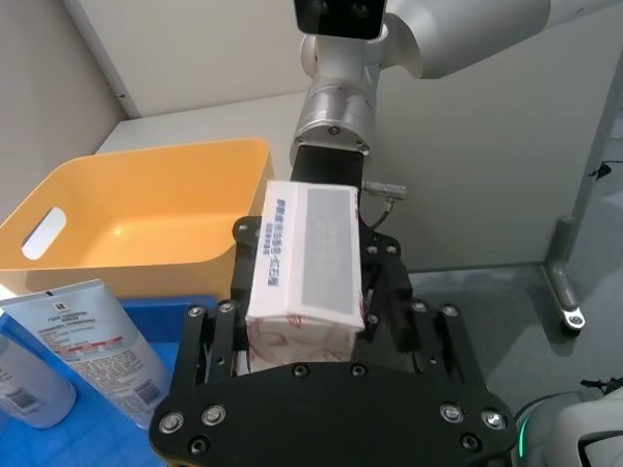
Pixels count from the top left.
- How far back from the lens is the spot at 244,275? (in mm) Just the number.
= 164
- The spot at 285,379 is it farther from camera than the spot at 188,211?
= no
- For the log: distance between the spot at 244,275 and the spot at 448,102? (in mm) Just the number.
= 946
